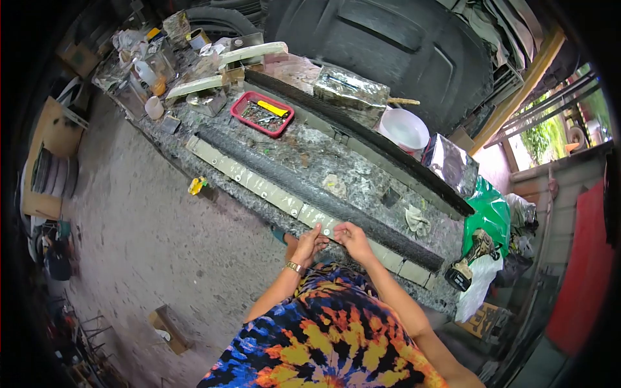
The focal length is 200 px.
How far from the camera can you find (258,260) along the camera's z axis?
136.2 centimetres

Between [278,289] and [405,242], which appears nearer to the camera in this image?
[278,289]

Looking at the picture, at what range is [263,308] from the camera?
39.1 cm

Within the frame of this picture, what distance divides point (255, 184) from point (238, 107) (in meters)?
0.353

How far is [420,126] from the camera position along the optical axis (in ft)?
1.827

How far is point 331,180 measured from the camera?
2.058 feet

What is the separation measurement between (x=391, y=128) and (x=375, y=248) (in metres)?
0.417

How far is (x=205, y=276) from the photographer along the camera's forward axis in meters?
1.304

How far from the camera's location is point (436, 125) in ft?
4.050

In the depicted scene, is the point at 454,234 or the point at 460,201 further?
the point at 454,234

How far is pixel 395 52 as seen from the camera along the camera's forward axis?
1031 mm

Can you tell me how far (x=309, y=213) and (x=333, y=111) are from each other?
0.335 metres

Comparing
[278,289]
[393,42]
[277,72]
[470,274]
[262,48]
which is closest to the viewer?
[278,289]

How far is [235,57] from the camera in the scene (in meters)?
0.645

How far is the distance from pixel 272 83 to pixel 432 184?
0.682 metres

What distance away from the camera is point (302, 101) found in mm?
631

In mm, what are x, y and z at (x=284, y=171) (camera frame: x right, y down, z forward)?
(-106, -85, 625)

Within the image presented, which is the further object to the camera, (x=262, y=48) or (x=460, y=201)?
(x=262, y=48)

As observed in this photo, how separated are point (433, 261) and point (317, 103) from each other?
67.2 cm

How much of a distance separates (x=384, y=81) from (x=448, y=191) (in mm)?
1074

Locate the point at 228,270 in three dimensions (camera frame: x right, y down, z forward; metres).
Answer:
(-0.680, 0.550, 1.335)

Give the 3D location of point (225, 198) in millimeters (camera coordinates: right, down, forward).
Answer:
(-720, 5, 1444)

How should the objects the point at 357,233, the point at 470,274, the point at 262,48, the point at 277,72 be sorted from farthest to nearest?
the point at 277,72
the point at 262,48
the point at 470,274
the point at 357,233
